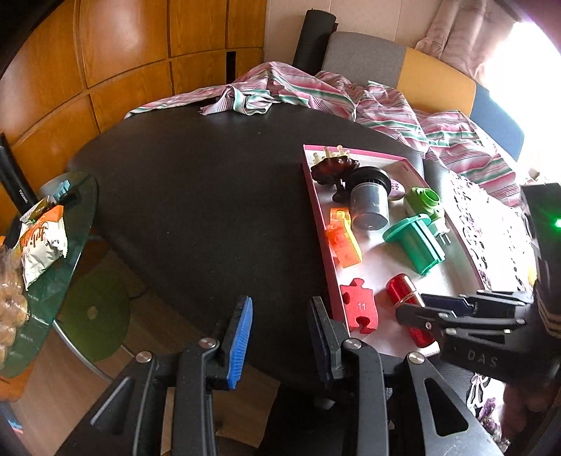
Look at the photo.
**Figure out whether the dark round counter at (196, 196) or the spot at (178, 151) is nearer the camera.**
The dark round counter at (196, 196).

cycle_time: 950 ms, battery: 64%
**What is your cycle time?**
950 ms

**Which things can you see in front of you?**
I can see a bin of colourful parts, a dark table, a striped cloth, wooden panels, snack-like bags and black gripper parts with blue pads.

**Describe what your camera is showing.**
A black jointed hand is at a pinkish-red bin of colourful parts on a dark, curved tabletop, with a striped cloth and wooden panels behind it.

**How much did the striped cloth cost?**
I can't tell its price from a photo.

